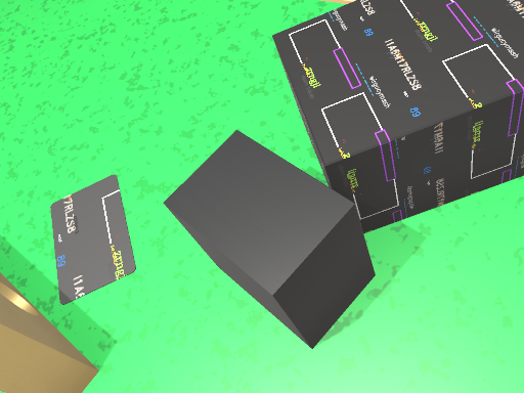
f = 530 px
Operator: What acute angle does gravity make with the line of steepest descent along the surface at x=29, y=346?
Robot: 0°
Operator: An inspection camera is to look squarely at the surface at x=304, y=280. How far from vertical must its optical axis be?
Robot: 90°
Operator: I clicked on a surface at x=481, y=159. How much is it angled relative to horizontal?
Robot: 90°
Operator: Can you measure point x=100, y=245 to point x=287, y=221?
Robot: 171 millimetres
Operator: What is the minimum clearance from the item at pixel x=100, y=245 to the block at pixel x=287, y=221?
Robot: 56 millimetres
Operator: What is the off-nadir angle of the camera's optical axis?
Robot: 37°
